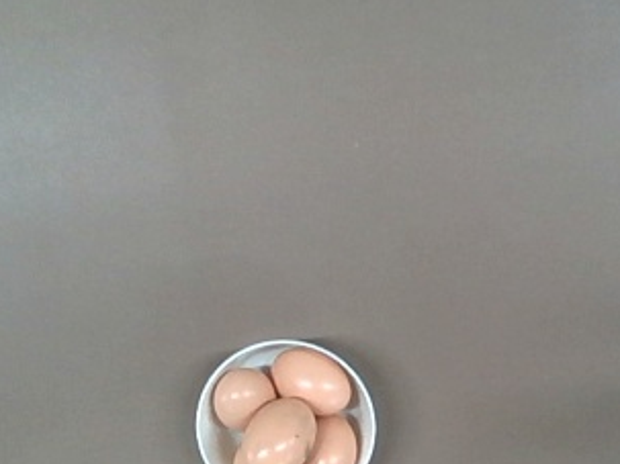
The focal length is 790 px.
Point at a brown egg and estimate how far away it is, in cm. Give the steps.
Position in the image: (283, 430)
Opposite edges: (255, 415), (301, 461)
Size in pixels = √((301 − 255)² + (461 − 415)²) = 65 px
Physical size ≈ 4.4 cm
Distance = focal length × physical size / size in pixels = 790 × 4.4 / 65 = 53.5 cm
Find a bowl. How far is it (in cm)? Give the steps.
Position in the image: (219, 442)
Opposite edges: (197, 427), (375, 427)
Size in pixels = 375 − 197 = 178 px
Physical size ≈ 12.0 cm
Distance = focal length × physical size / size in pixels = 790 × 12.0 / 178 = 53.3 cm
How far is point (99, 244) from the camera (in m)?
0.560
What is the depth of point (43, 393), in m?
0.575
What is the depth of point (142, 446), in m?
0.579
